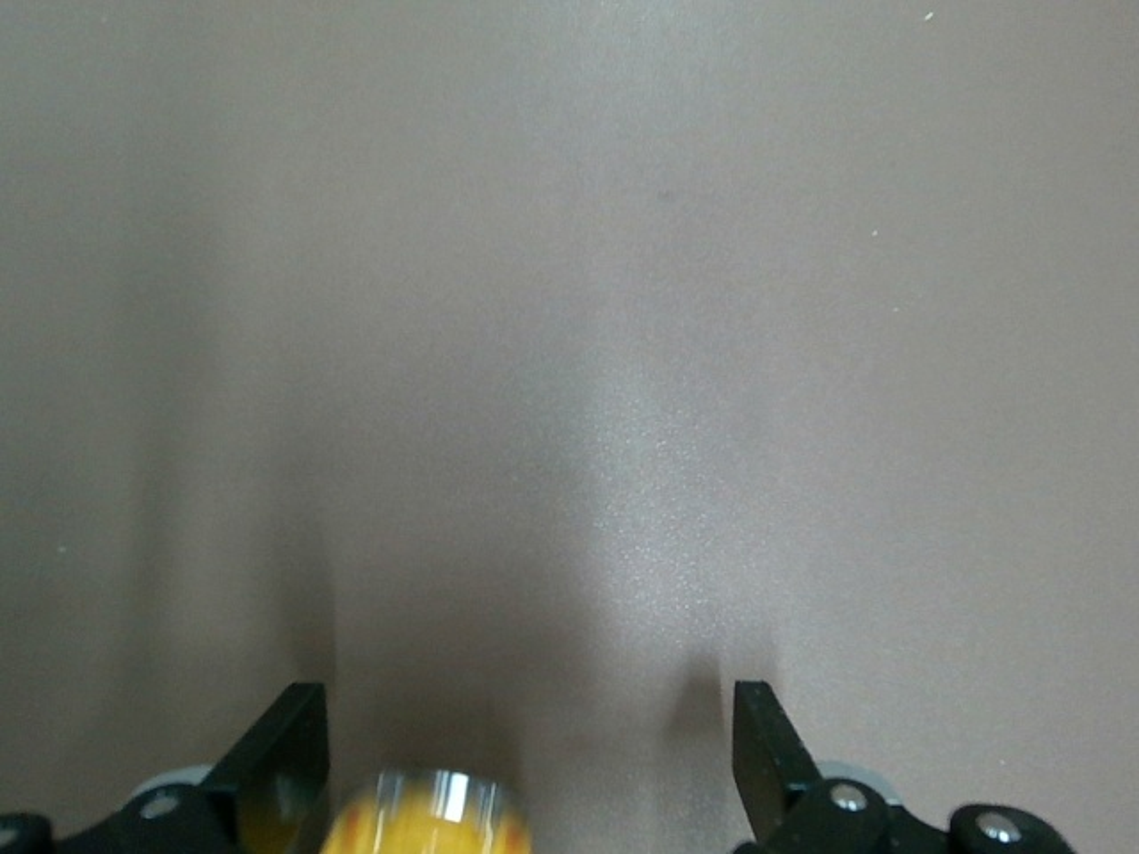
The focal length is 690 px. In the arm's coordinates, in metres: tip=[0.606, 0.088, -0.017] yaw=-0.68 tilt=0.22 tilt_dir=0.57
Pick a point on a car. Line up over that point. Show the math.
Car: pixel (428, 815)
Spot straight below the gripper: (531, 695)
Error right in the picture ≈ -0.019 m
Error up in the picture ≈ -0.016 m
Picture right, in the arm's axes = (cos(yaw), sin(yaw)) = (cos(-0.68), sin(-0.68)) = (0.778, -0.629)
Picture up, in the arm's axes = (-sin(yaw), cos(yaw)) = (0.629, 0.778)
Move = error right · picture right + error up · picture up = -0.019 · (0.778, -0.629) + (-0.016) · (0.629, 0.778) = (-0.025, 0.000) m
Target = tip + move = (0.606, 0.088) + (-0.025, 0.000) = (0.581, 0.088) m
Length of the move = √((-0.025)² + 0.000²) = 0.025 m
Lined up before moving (within 0.02 m)? 0.025 ≥ 0.02, so no
